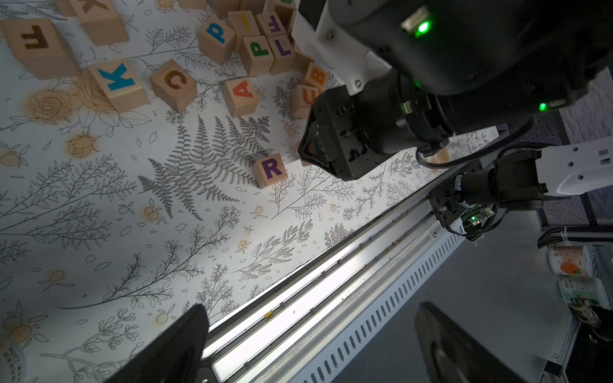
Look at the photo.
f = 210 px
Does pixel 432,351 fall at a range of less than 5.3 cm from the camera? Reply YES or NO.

NO.

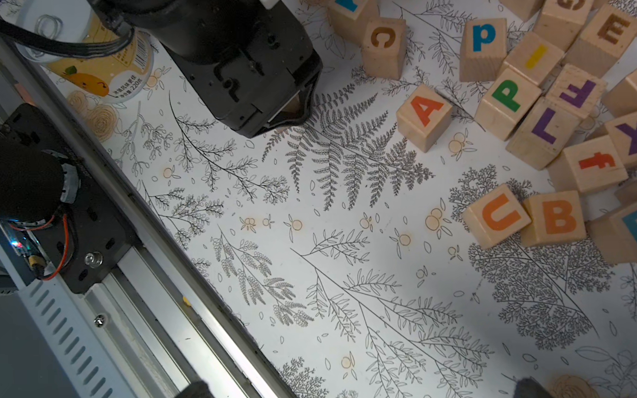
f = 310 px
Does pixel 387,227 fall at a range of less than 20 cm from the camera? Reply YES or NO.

NO.

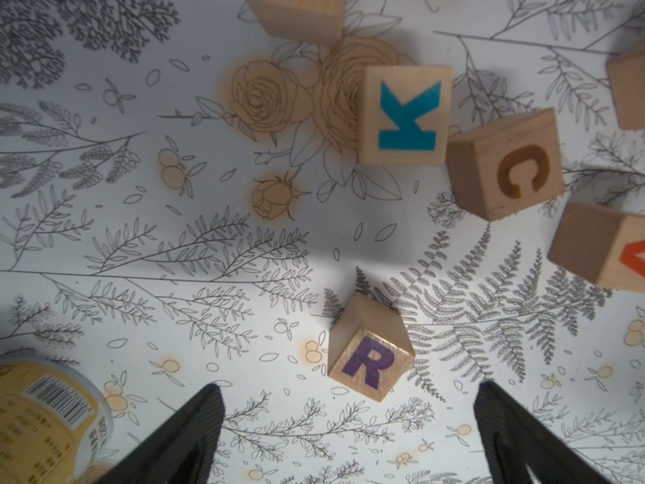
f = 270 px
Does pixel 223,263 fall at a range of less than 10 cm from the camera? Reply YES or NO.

NO.

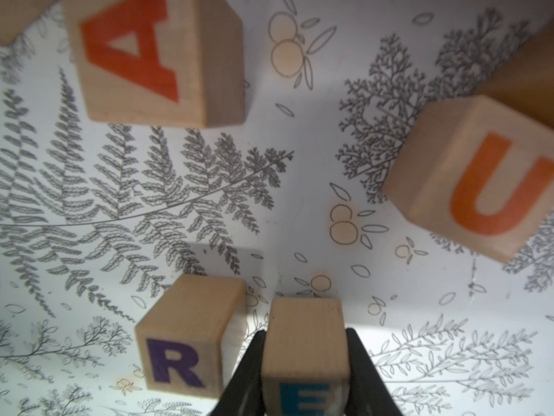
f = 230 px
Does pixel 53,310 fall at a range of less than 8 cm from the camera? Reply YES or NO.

NO.

